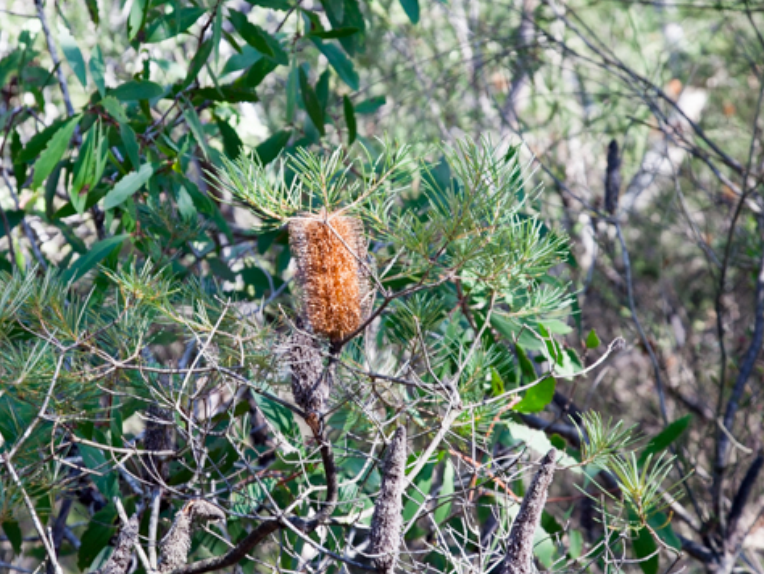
Is the broad green leaf near (53, 152) located more distant from the camera compared to the orange banksia flower? Answer: yes
Is pixel (485, 252) more distant from the camera than 400 millimetres? Answer: yes
Depth order question: does pixel (319, 339) come after pixel (727, 536) going away from the camera? Answer: no
What's the camera's distance to the banksia cone near (526, 534) in millimetres? Tell me briefly. Answer: Around 791 millimetres.
Please tell me the depth of pixel (321, 324) as seen from the camera. (in millimetres) Answer in a sentence. Answer: It's about 848 millimetres away.
